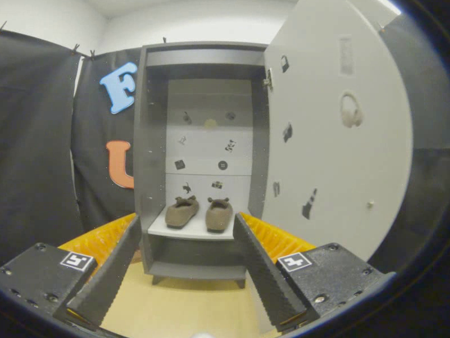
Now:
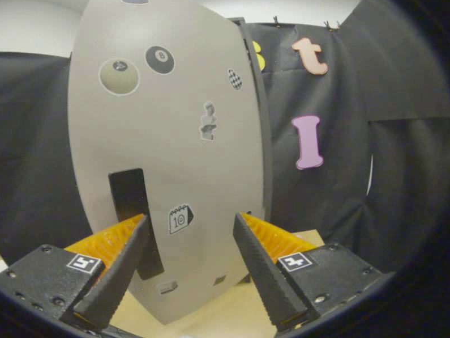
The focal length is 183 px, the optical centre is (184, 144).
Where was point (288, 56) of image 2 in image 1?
hidden
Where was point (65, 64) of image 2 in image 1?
[70, 55]
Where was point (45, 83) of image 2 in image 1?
[44, 72]
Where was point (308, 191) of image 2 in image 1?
hidden
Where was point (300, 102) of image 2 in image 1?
hidden
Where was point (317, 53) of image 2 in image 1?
hidden
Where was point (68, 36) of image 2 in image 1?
[78, 27]
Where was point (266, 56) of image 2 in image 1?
hidden
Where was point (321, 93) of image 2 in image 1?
hidden
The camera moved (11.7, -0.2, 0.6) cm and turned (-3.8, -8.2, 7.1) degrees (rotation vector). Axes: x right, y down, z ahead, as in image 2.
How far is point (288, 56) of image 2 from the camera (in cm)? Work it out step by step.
Same point in image 1: hidden, so can't triangulate
Depth by eye ≈ 79.8 cm
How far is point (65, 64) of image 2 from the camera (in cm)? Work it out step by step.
Same point in image 1: (70, 55)
Lens distortion: too large to triangulate
Depth by eye ≈ 99.6 cm
